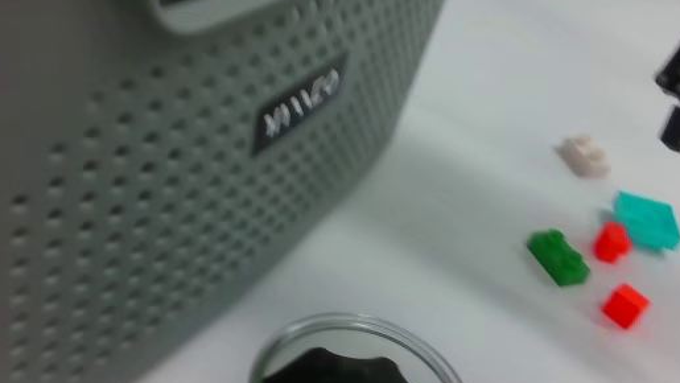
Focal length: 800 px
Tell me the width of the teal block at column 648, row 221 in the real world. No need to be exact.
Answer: 3 cm
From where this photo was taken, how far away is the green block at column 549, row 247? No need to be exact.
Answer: 40 cm
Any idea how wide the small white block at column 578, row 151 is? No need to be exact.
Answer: 2 cm
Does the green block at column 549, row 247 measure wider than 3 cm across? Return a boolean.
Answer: false
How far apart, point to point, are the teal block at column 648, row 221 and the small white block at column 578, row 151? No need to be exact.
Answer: 7 cm
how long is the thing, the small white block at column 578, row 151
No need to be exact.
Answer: 3 cm
